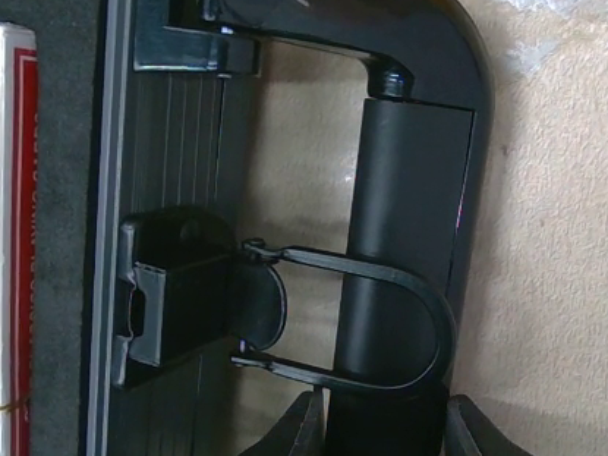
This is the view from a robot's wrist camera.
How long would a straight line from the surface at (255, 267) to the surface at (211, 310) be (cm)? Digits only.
1.2
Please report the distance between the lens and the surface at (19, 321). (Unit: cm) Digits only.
12.9
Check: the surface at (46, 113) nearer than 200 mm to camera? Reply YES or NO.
YES
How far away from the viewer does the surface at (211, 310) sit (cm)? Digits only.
13.0
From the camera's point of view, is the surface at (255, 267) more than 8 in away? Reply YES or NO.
NO
